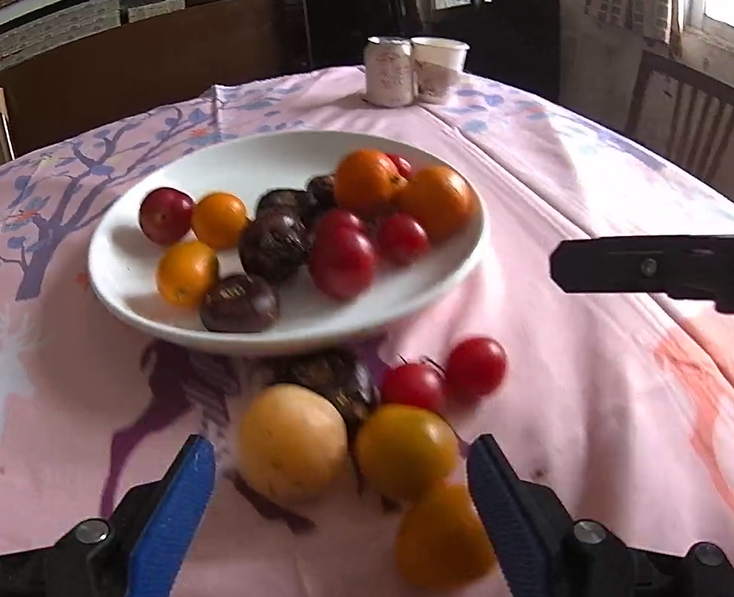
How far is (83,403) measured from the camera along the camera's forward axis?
19.8 centimetres

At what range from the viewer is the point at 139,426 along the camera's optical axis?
0.190 meters

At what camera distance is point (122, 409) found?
19.7 cm

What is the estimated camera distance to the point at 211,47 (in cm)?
104.1

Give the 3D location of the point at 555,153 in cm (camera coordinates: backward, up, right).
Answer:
(-42.3, 15.3, 19.7)

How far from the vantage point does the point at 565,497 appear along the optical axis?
0.162 metres

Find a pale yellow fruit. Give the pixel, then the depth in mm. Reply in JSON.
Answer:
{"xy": [292, 443], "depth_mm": 149}

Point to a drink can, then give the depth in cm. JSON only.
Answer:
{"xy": [388, 71], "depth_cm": 51.8}

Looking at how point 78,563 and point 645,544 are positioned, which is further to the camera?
point 645,544

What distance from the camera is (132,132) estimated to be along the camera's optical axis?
1.699 feet

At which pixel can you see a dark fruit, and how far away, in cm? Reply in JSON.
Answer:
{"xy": [340, 387], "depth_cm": 18.5}

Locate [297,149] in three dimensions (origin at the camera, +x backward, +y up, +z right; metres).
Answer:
(-0.372, 0.130, -0.059)

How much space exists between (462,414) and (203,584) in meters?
0.133

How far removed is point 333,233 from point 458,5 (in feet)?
4.417

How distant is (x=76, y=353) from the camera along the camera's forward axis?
0.225 m

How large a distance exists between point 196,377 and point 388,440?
113mm

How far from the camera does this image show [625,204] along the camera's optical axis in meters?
0.353

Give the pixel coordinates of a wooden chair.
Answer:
[704,131]

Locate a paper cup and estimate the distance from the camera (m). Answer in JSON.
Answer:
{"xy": [438, 67], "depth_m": 0.525}

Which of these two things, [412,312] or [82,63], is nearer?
[412,312]

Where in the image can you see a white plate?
(420, 295)

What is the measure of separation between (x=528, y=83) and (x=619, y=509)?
63.14 inches

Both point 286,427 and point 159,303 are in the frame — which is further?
point 159,303
